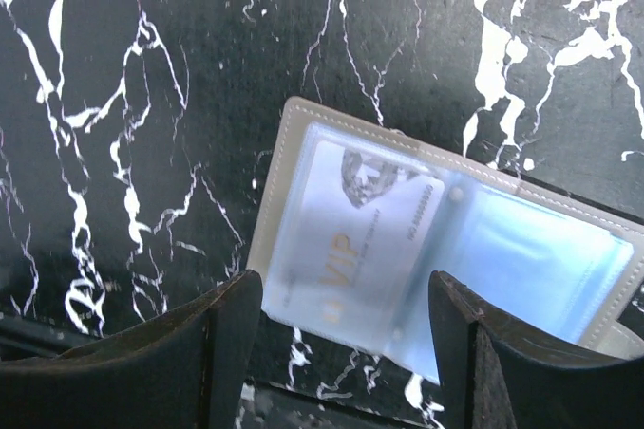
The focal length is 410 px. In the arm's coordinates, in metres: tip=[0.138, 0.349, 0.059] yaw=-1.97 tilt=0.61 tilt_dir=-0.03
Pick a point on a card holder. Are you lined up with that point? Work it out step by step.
Card holder: pixel (384, 211)
Spot straight below the gripper: (363, 248)
Error right in the picture: about 0.009 m
Error up in the picture: about 0.018 m
Picture right, in the arm's axes = (cos(yaw), sin(yaw)) = (cos(-1.97), sin(-1.97)) = (-0.389, -0.921)
Picture up, in the arm's axes = (-sin(yaw), cos(yaw)) = (0.921, -0.389)
Move = error right * picture right + error up * picture up = 0.009 * (-0.389, -0.921) + 0.018 * (0.921, -0.389) = (0.013, -0.015) m
New position = tip + move = (0.138, 0.349) + (0.013, -0.015) = (0.151, 0.334) m
Length of the move = sqrt(0.013^2 + (-0.015)^2) = 0.01985 m
Lined up (within 0.02 m)? 0.01985 < 0.02, so yes
